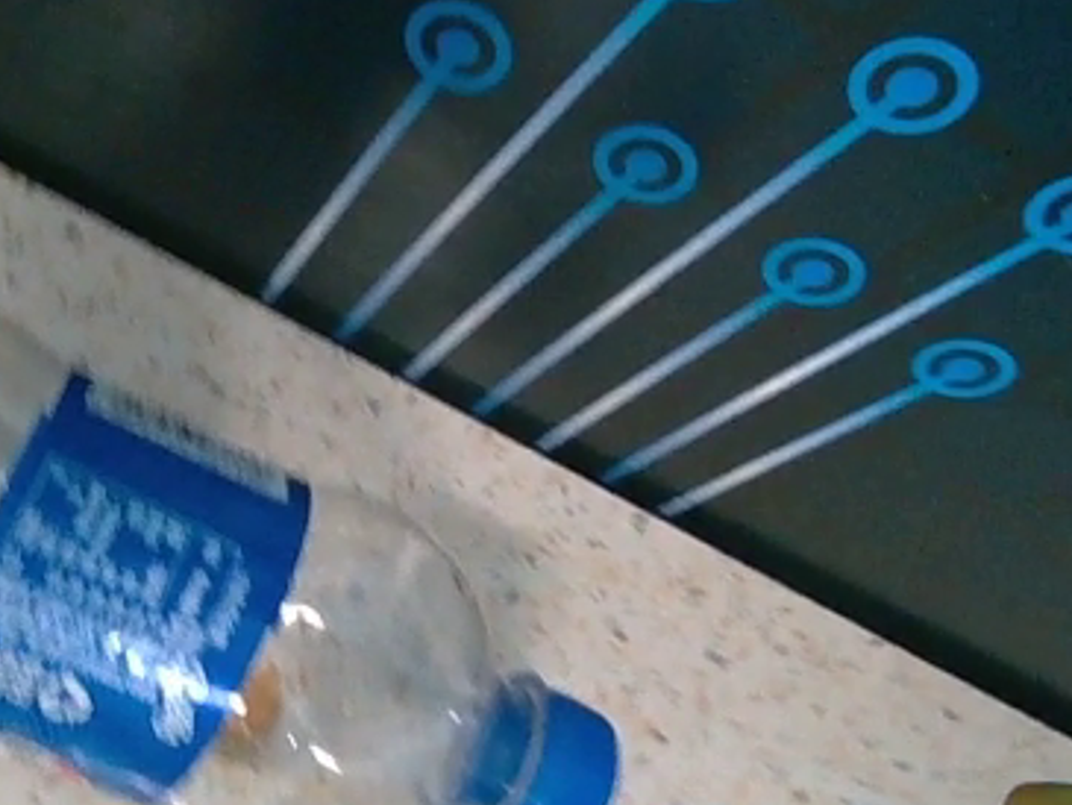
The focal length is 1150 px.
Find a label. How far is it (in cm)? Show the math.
Pixel: (104, 624)
Endpoints: (46, 748), (199, 437)
Size in the image = √((199 - 46)² + (748 - 437)²) = 347 px
Real size ≈ 4.9 cm
Distance = focal length × real size / size in the image = 1150 × 4.9 / 347 = 16.2 cm
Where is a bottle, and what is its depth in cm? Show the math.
Pixel: (239, 644)
Endpoints: (57, 752), (191, 430)
Size in the image = √((191 - 57)² + (752 - 430)²) = 349 px
Real size ≈ 5.0 cm
Distance = focal length × real size / size in the image = 1150 × 5.0 / 349 = 16.5 cm
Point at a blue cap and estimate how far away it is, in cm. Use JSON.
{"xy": [547, 762], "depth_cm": 19.5}
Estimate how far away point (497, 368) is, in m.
0.248
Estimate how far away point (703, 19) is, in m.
0.162
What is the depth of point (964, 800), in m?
0.290
